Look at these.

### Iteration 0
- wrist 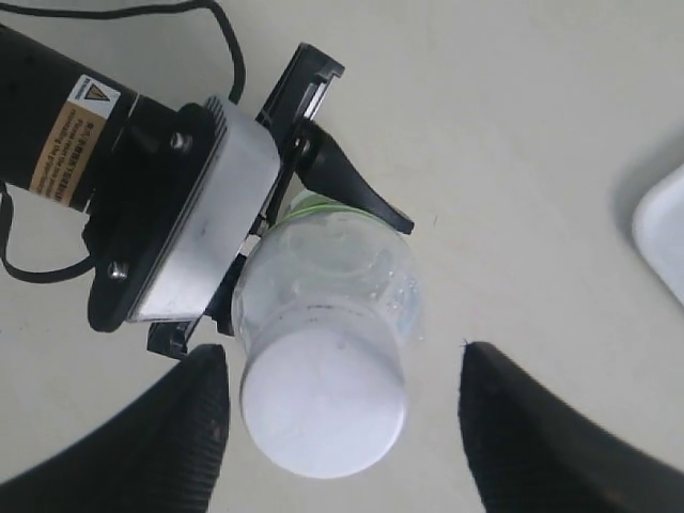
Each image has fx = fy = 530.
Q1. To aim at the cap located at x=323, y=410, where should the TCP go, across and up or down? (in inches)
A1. left: 0.2 inches and down: 0.2 inches

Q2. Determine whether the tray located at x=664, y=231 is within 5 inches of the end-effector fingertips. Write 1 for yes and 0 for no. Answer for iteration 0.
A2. 0


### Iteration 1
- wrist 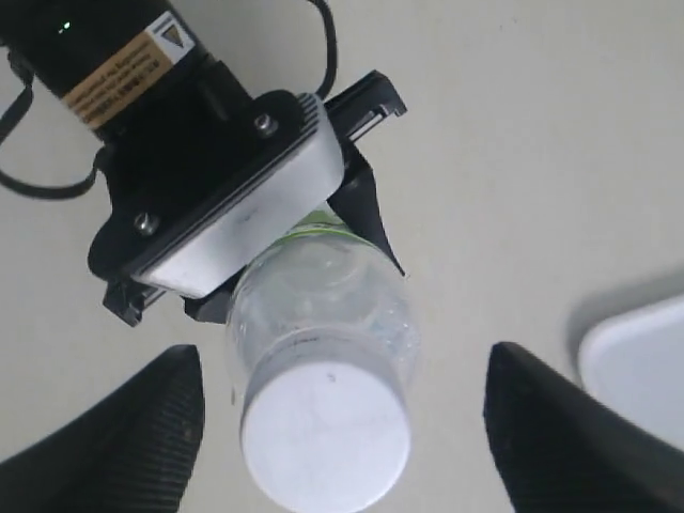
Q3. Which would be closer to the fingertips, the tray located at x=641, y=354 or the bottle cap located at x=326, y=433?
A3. the bottle cap


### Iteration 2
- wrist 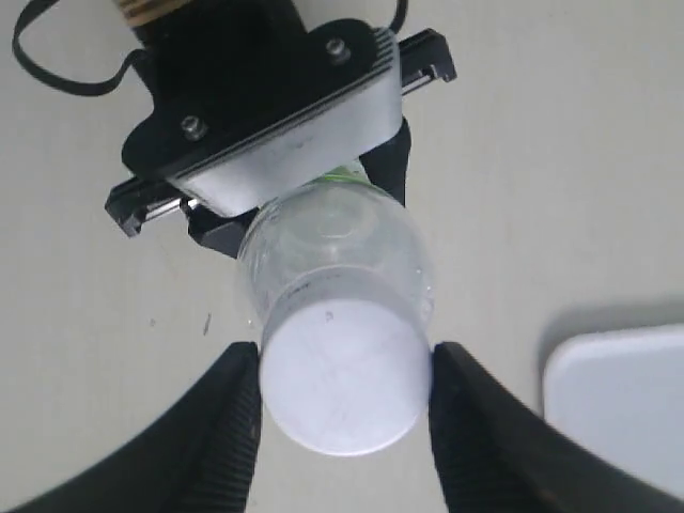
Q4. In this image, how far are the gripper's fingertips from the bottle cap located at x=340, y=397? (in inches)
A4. 1.1 inches

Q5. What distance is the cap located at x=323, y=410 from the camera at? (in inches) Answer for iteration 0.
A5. 4.7 inches

